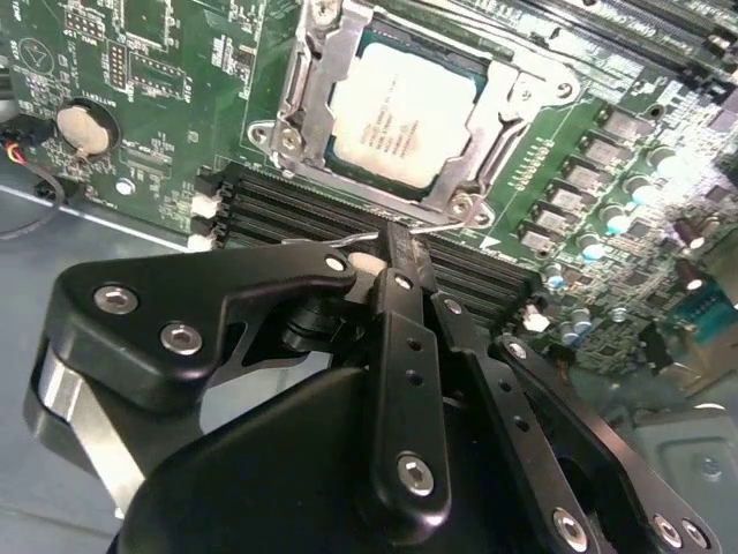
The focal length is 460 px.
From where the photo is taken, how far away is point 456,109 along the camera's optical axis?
15.4 cm

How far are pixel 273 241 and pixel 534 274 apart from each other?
11.8 cm

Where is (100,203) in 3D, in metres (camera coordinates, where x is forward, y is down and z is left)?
(0.209, -0.033, 0.123)

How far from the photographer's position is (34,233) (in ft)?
0.620

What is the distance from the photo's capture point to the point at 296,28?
0.493ft

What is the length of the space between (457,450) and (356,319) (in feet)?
0.139

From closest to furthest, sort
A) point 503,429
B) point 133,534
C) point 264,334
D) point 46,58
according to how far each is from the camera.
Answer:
point 133,534
point 503,429
point 264,334
point 46,58

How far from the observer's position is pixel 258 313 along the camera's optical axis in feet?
0.306

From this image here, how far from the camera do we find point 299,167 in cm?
18.2

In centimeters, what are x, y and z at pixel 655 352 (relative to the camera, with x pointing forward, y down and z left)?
(20.9, 3.6, -13.3)

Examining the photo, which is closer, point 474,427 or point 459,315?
point 474,427

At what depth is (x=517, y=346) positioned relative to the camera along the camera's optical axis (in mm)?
121

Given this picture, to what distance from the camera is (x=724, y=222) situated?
17.7 centimetres

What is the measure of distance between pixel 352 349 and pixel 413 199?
0.301 ft

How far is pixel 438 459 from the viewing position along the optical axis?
6.7 cm

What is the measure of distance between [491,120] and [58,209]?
0.605 feet

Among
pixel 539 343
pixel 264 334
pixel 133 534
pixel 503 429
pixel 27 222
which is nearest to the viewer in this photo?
pixel 133 534

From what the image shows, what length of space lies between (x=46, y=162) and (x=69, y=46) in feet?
0.189

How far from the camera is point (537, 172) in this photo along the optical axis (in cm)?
17.3

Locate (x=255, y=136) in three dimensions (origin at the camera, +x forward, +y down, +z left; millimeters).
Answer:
(178, -54, 44)

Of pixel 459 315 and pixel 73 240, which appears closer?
pixel 459 315

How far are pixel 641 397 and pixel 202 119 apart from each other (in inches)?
9.34

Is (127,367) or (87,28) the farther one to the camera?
(87,28)
